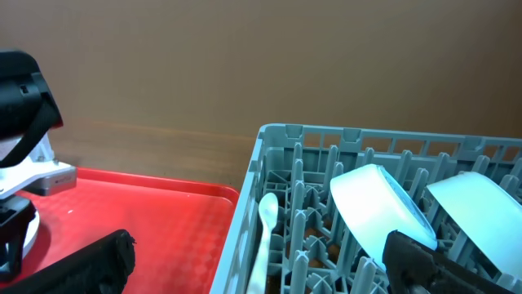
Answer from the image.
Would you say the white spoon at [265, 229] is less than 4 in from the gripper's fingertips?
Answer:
no
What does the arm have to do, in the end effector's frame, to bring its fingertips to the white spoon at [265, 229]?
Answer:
right: 0.3 in; down: 5.4 in; forward: 6.3 in
